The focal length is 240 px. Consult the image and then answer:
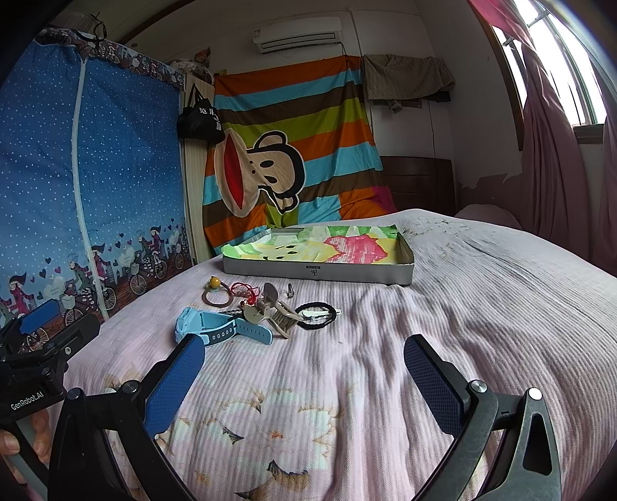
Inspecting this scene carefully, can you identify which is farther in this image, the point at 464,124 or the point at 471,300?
the point at 464,124

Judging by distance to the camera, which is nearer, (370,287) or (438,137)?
(370,287)

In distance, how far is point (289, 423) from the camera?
146 mm

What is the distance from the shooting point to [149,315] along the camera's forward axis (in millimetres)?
273

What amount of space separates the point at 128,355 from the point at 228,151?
164.5 cm

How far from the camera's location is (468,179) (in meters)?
1.392

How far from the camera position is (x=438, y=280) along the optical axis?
317mm

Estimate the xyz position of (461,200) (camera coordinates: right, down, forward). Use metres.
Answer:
(1.260, -0.549, 1.544)

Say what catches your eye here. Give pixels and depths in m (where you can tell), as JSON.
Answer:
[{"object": "black hair tie", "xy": [317, 314]}, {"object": "shallow grey box", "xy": [320, 273], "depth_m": 0.383}, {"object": "light blue watch", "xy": [216, 328]}, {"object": "red cord bracelet", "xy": [245, 291]}, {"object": "yellow bead", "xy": [215, 281], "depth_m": 0.364}]

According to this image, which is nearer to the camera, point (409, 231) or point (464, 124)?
point (409, 231)

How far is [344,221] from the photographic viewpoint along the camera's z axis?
727 millimetres

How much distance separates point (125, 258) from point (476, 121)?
221.9cm

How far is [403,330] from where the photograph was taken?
25.1 cm

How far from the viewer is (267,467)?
0.112 meters

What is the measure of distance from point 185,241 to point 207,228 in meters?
0.287

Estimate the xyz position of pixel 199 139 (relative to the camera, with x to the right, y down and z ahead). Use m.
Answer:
(-0.700, -0.860, 1.295)

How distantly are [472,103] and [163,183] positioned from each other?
6.825 ft

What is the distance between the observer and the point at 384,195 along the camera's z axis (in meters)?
1.572
